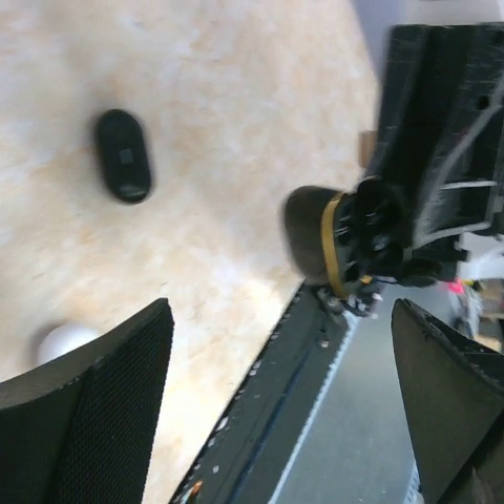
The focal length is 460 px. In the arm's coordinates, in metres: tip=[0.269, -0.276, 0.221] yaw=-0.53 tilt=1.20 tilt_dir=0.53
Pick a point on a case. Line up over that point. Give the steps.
Case: at (308, 234)
Where the gripper would land: (21, 299)
Gap right in the picture ≈ 0.031 m
Gap up in the picture ≈ 0.030 m
Picture right, in the arm's axes = (cos(yaw), sin(yaw)) = (cos(-0.53), sin(-0.53)) = (0.863, -0.506)
Picture up, in the arm's axes = (-sin(yaw), cos(yaw)) = (0.506, 0.863)
Move = gap right * picture right + gap up * picture up = 0.031 * (0.863, -0.506) + 0.030 * (0.506, 0.863) = (0.042, 0.010) m
Target = tip + move = (0.269, -0.276) + (0.042, 0.010) = (0.311, -0.266) m
Distance to move = sqrt(0.042^2 + 0.010^2) = 0.043 m
Lined up to begin with (within 0.02 m)? 0.043 >= 0.02, so no
